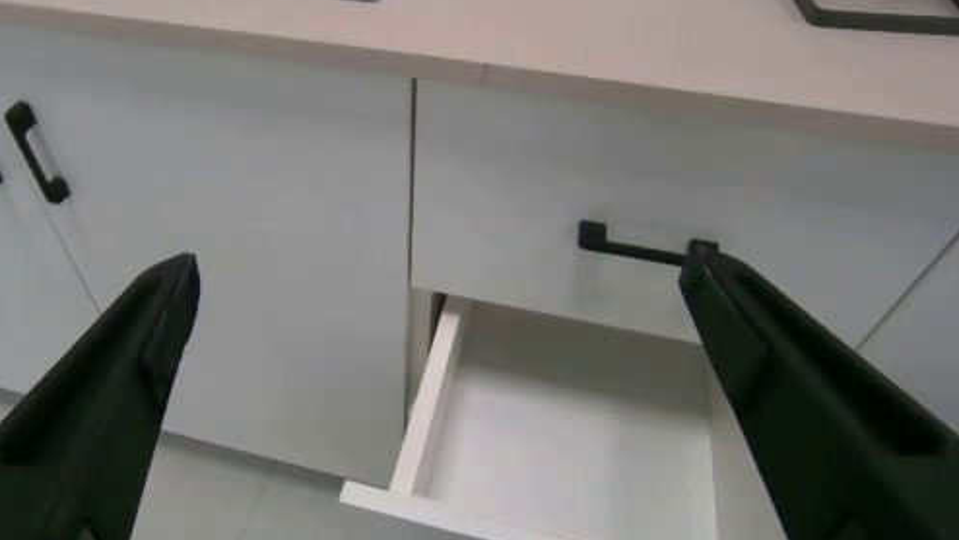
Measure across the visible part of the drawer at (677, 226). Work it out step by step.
Physical size ≈ 37.4 cm
Endpoints: (414, 189), (929, 263)
Size in pixels = √((929 − 414)² + (263 − 189)²) = 520 px
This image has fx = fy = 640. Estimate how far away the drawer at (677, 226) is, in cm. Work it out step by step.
Depth = focal length × physical size / size in pixels = 640 × 37.4 / 520 = 46.0 cm
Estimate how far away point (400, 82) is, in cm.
44.5
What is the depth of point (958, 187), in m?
0.405
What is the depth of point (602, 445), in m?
0.683
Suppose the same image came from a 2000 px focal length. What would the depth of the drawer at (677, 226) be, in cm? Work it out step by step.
Depth = focal length × physical size / size in pixels = 2000 × 37.4 / 520 = 143.8 cm
